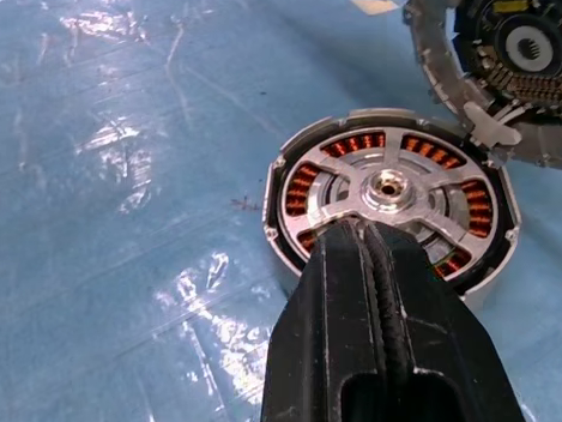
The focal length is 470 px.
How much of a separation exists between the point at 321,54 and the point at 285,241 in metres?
0.16

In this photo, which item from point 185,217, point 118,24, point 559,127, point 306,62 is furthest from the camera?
point 118,24

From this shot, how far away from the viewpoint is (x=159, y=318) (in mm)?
190

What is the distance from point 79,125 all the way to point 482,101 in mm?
206

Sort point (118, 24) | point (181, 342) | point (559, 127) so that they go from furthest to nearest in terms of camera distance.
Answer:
1. point (118, 24)
2. point (181, 342)
3. point (559, 127)

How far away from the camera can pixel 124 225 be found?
0.22 metres

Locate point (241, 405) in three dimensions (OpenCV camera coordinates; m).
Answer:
(-0.014, 0.068, 0.169)

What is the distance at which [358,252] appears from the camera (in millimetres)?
82

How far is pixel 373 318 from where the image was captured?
68mm

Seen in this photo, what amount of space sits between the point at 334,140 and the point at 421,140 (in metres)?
0.04

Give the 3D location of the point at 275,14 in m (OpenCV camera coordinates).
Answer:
(-0.004, -0.134, 0.319)

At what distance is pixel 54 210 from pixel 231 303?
0.330 feet

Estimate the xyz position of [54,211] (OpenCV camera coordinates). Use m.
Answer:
(-0.106, 0.000, 0.226)

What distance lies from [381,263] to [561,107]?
0.371 feet

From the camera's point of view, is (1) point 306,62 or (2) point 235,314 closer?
(2) point 235,314

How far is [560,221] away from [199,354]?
6.42 inches

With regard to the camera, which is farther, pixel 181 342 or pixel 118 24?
pixel 118 24

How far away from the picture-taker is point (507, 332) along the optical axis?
177 millimetres

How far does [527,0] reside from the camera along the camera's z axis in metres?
0.14

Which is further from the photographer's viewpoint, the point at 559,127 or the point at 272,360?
the point at 559,127

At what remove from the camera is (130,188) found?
0.756 ft

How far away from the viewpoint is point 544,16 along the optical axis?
13.8 cm

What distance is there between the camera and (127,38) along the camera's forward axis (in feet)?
1.02
